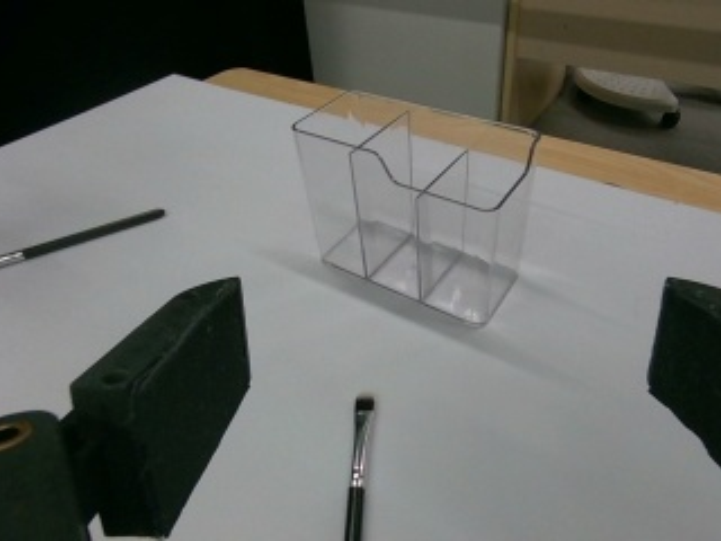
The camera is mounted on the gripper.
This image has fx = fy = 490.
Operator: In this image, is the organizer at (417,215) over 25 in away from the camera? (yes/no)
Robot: no
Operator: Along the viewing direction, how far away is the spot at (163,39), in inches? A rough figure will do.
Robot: 52 in
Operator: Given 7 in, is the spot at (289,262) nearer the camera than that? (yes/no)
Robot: no
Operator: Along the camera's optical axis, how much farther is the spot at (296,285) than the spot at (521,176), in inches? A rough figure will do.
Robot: 4 in
